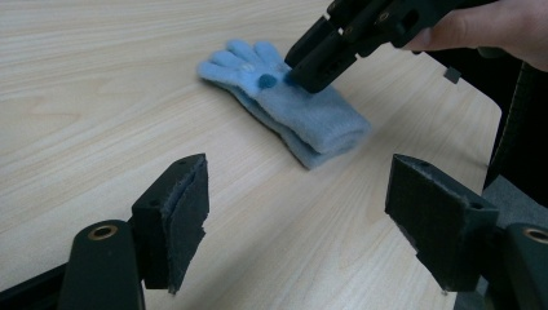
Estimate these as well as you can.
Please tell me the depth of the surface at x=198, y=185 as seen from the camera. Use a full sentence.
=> The camera's distance to the surface at x=198, y=185 comes out to 8.8 cm.
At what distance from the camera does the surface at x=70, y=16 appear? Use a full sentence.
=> The surface at x=70, y=16 lies at roughly 21.3 cm from the camera.
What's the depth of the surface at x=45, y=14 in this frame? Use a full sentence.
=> The surface at x=45, y=14 appears at a camera distance of 20.5 cm.
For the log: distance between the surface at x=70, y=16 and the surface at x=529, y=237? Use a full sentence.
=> distance from the surface at x=70, y=16 to the surface at x=529, y=237 is roughly 28.9 cm
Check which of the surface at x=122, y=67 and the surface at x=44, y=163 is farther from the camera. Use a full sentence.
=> From the camera's viewpoint, the farther of the surface at x=122, y=67 and the surface at x=44, y=163 is the surface at x=122, y=67.
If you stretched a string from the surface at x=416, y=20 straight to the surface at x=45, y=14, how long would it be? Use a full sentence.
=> Measured point to point, the surface at x=416, y=20 and the surface at x=45, y=14 are 25.0 cm apart.
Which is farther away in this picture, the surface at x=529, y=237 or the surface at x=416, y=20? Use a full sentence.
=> Of the pair the surface at x=529, y=237 and the surface at x=416, y=20, the one farther out is the surface at x=416, y=20.
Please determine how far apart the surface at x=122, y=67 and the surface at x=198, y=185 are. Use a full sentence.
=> The vector from the surface at x=122, y=67 to the surface at x=198, y=185 has a length of 15.7 cm.
